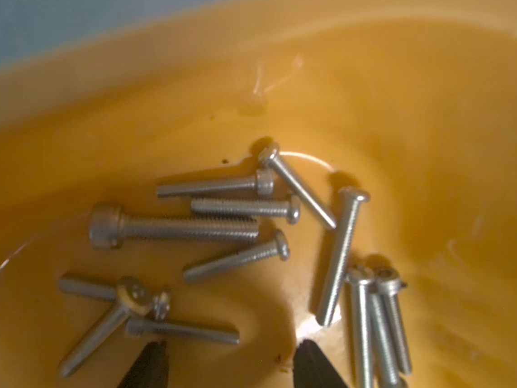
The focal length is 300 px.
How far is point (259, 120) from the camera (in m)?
0.090
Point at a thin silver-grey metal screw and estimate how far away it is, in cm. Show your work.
Location: (353, 195)
Opposite edges: (316, 320), (356, 188)
Apparent span = sqrt((356 - 316)^2 + (320 - 188)^2) = 138 px
Real span ≈ 4.2 cm
Depth = focal length * real span / apparent span = 300 * 4.2 / 138 = 9.1 cm
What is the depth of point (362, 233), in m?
0.099
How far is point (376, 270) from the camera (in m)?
0.099
